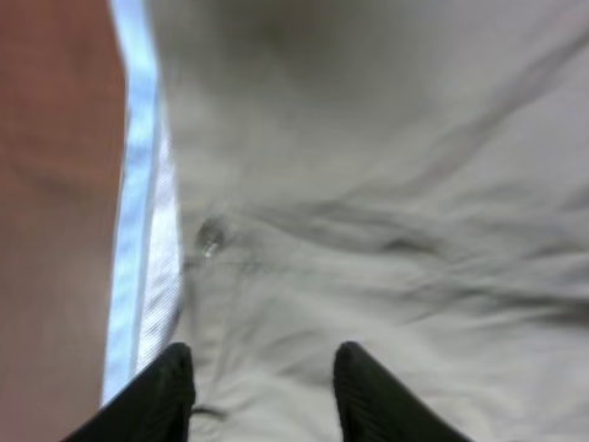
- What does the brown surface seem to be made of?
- It looks like it is made of wood.
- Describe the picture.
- Two dark gripper fingers reach over a wrinkled grey cloth with a light blue and white strip along its left side, lying on a reddish-brown surface.
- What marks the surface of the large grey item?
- It is marked by wrinkles and creases.
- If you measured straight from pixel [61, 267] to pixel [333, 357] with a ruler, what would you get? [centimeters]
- ~17.2 cm
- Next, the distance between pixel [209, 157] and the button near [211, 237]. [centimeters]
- Estimated: 4.5 cm.
